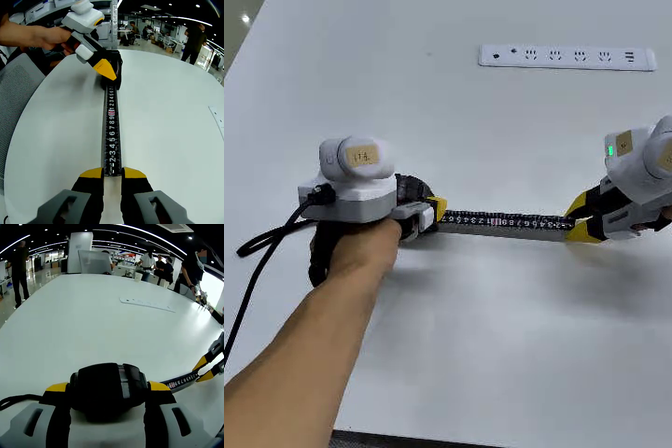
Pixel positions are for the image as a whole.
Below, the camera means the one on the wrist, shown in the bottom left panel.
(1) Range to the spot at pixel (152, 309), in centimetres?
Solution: 39.5 cm
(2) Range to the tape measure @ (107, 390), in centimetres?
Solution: 6.7 cm
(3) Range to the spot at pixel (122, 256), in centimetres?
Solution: 393.6 cm
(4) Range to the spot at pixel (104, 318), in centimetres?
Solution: 28.4 cm
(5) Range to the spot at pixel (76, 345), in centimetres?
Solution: 20.4 cm
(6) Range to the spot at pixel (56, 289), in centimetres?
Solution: 44.3 cm
